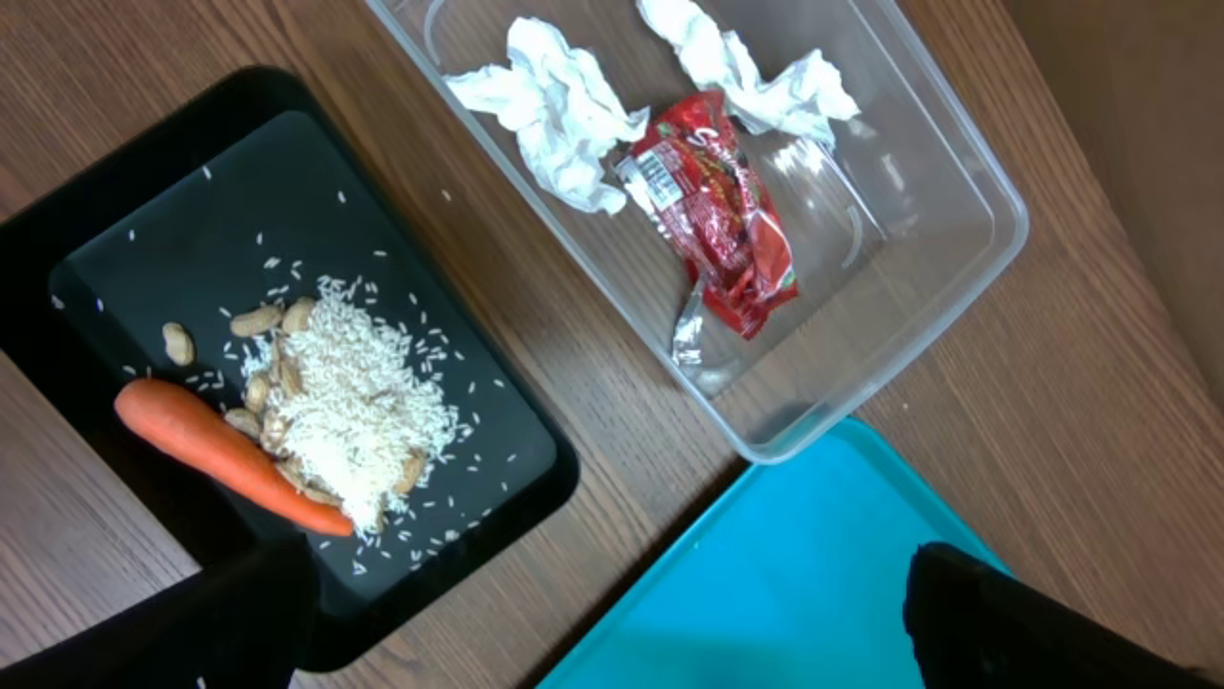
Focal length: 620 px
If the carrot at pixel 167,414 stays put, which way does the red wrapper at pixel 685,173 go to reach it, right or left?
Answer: left
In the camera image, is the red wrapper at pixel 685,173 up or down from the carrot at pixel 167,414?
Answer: up
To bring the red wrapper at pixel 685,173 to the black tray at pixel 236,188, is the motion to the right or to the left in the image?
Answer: left
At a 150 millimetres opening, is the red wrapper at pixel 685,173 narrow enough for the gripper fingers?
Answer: yes
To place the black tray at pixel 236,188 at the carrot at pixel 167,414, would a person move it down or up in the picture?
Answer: down
